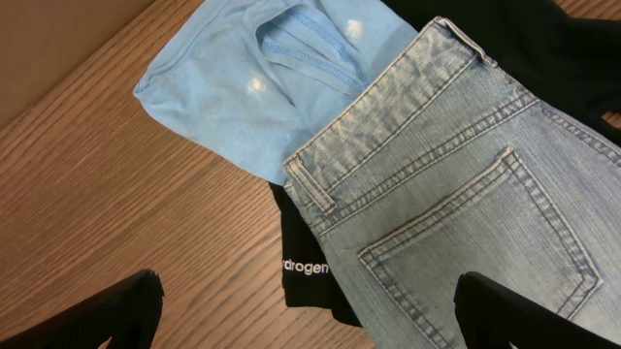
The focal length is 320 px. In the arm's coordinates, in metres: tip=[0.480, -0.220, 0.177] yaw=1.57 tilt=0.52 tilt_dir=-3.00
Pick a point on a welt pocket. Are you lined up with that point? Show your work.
Welt pocket: pixel (495, 232)
Spot straight below the gripper: (324, 235)
Offset right in the picture: about 0.120 m
Offset up in the picture: about 0.006 m
Picture right, in the arm's axes = (cos(yaw), sin(yaw)) = (cos(1.57), sin(1.57)) = (0.001, 1.000)
Picture up, in the arm's axes = (-sin(yaw), cos(yaw)) = (-1.000, 0.001)
Move = offset right * picture right + offset up * picture up = 0.120 * (0.001, 1.000) + 0.006 * (-1.000, 0.001) = (-0.006, 0.120) m
New position = tip + move = (0.480, -0.220) + (-0.006, 0.120) = (0.474, -0.100) m
Distance to move = sqrt((-0.006)^2 + 0.120^2) = 0.120 m
Lined up (within 0.02 m)? 0.120 >= 0.02, so no
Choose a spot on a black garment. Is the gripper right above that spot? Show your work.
Black garment: pixel (311, 287)
Spot straight below the gripper: (324, 235)
Offset right in the picture: about -0.011 m
Offset up in the picture: about -0.044 m
Picture right, in the arm's axes = (cos(yaw), sin(yaw)) = (cos(1.57), sin(1.57)) = (0.001, 1.000)
Picture up, in the arm's axes = (-sin(yaw), cos(yaw)) = (-1.000, 0.001)
Move = offset right * picture right + offset up * picture up = -0.011 * (0.001, 1.000) + (-0.044) * (-1.000, 0.001) = (0.044, -0.011) m
New position = tip + move = (0.480, -0.220) + (0.044, -0.011) = (0.524, -0.231) m
Distance to move = sqrt(0.044^2 + (-0.011)^2) = 0.045 m
Lined up (within 0.02 m)? 0.045 >= 0.02, so no
